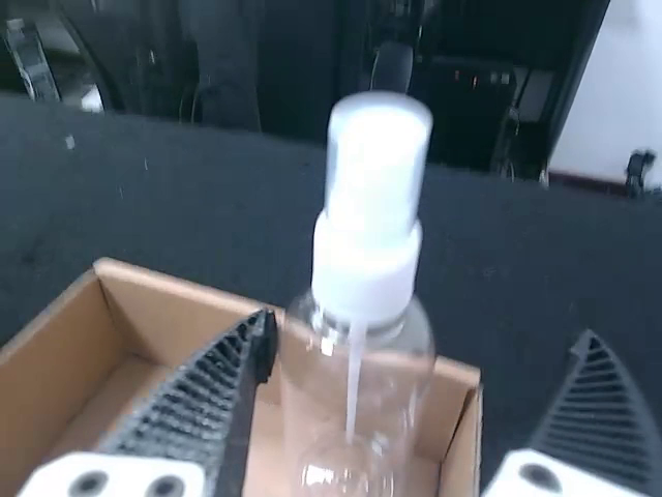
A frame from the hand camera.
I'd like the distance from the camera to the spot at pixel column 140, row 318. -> 19.7 cm
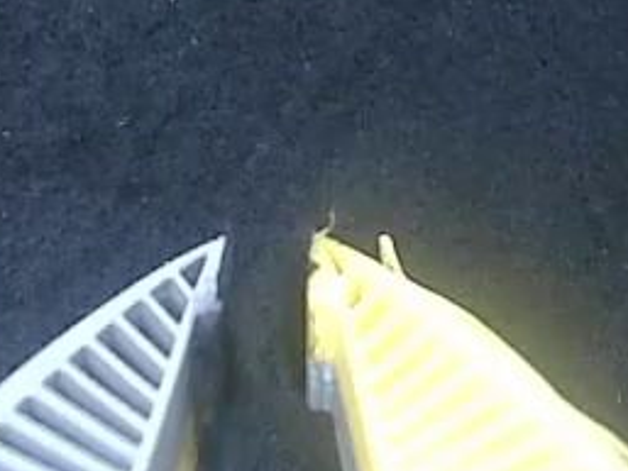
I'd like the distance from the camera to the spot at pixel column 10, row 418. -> 10.9 cm
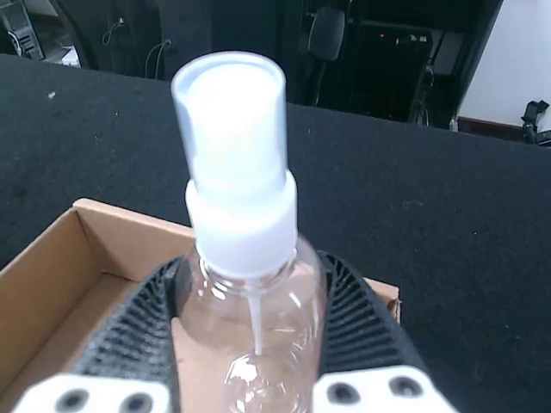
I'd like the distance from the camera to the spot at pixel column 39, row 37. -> 165.4 cm
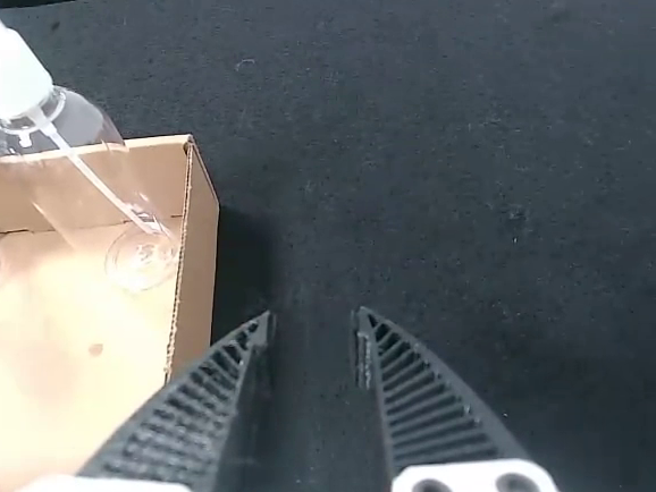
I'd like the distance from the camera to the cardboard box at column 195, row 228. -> 23.5 cm
